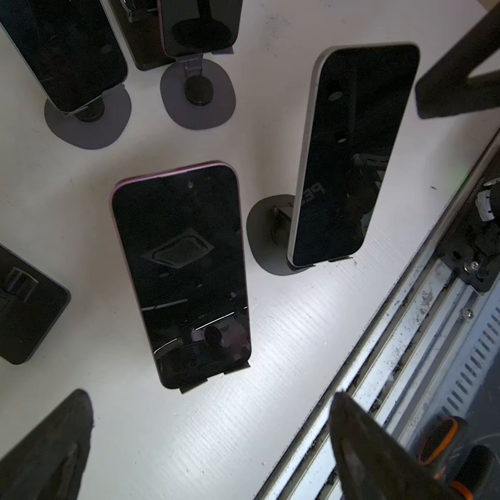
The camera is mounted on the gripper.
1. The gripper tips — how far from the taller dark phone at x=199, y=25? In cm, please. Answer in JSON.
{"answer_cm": 26.9}
